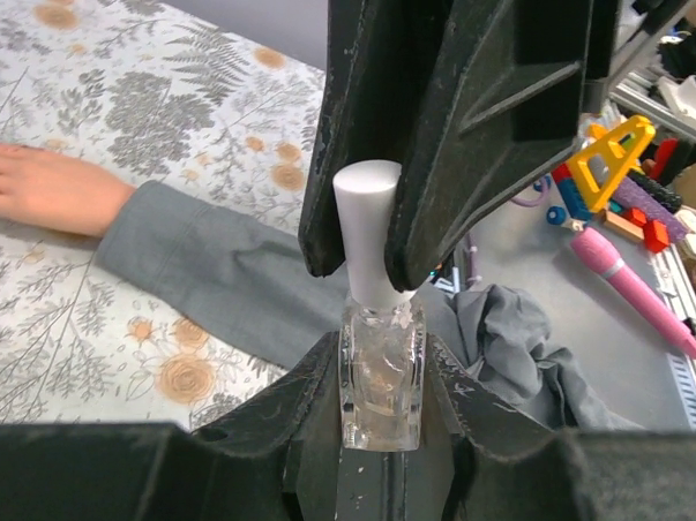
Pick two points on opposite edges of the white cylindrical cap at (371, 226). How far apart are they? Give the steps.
Actual size ~ 3.3 cm
Opposite edges: (365, 162), (380, 308)
Size in the image = sqrt((380 - 365)**2 + (308 - 162)**2) = 147 px
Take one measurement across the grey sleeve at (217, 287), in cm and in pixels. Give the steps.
Actual size ~ 9.9 cm
Opposite edges: (196, 323), (257, 222)
Size in the image = sqrt((257 - 196)**2 + (323 - 222)**2) = 118 px
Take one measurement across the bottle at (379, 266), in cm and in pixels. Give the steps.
Actual size ~ 7.1 cm
Opposite edges: (376, 160), (385, 450)
Size in the image = sqrt((385 - 376)**2 + (450 - 160)**2) = 290 px
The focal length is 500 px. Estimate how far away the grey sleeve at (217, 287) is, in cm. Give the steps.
Distance from the camera = focal length * actual size / size in the image = 500 * 9.9 / 118 = 41.9 cm
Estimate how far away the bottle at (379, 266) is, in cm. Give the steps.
Distance from the camera = focal length * actual size / size in the image = 500 * 7.1 / 290 = 12.2 cm
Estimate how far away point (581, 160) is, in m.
0.727
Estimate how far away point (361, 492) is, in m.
0.396
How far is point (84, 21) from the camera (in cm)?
54.8
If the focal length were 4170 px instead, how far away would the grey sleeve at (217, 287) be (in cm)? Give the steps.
Distance from the camera = focal length * actual size / size in the image = 4170 * 9.9 / 118 = 349.9 cm
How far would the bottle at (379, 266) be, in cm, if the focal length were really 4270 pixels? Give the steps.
Distance from the camera = focal length * actual size / size in the image = 4270 * 7.1 / 290 = 104.5 cm
